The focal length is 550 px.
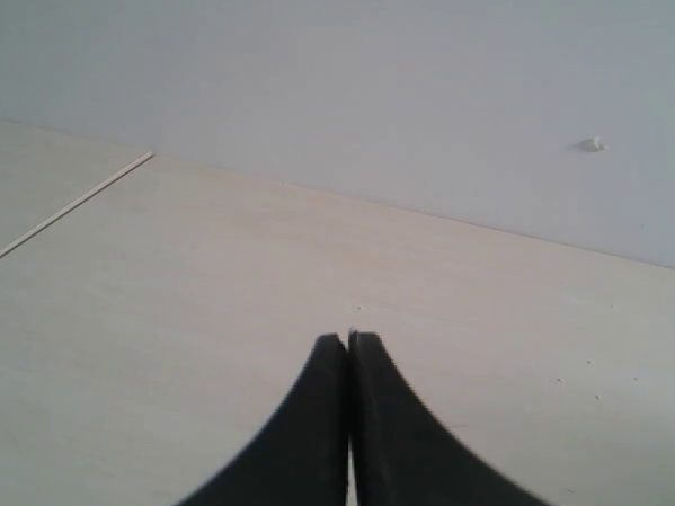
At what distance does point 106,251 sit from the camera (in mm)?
518

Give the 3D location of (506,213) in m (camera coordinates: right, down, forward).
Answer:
(0.203, -0.048, 0.666)

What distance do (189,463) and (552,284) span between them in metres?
0.411

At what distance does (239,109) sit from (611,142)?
41.9 centimetres

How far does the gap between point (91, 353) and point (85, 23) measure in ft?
1.362

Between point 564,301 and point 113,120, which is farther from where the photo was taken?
point 113,120

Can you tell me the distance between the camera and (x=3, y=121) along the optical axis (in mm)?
733

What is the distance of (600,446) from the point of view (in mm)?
404

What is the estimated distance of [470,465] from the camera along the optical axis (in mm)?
71

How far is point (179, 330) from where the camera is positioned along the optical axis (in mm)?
440

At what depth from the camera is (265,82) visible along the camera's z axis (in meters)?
0.628

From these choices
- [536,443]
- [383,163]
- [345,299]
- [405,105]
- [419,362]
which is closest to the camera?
[536,443]

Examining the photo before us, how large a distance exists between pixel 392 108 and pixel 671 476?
1.389ft

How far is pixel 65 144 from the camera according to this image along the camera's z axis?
704mm

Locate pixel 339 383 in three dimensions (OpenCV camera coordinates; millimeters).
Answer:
(0, 22, 95)

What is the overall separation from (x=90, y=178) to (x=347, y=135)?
29.9 cm

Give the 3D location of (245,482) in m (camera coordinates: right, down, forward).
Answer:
(-0.011, 0.027, 0.068)

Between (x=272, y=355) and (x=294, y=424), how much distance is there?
1.171 ft

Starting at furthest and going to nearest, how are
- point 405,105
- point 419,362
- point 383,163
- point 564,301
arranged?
point 383,163 > point 405,105 > point 564,301 > point 419,362

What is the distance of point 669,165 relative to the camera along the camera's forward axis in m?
0.597

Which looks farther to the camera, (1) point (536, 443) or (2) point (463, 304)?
(2) point (463, 304)

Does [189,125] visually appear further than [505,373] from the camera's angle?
Yes

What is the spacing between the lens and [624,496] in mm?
369
